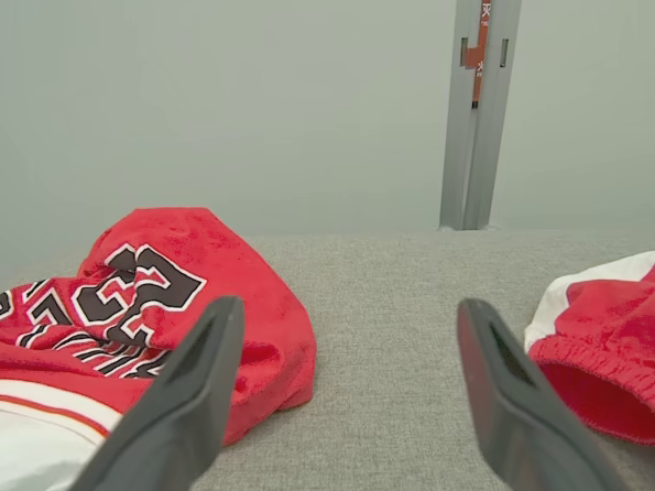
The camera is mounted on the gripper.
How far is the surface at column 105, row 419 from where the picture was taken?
about 231 mm
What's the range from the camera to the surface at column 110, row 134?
about 730 mm
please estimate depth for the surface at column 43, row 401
about 244 mm
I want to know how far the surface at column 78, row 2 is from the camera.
about 664 mm
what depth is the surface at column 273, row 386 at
about 252 mm
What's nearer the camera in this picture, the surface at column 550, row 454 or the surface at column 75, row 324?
the surface at column 550, row 454
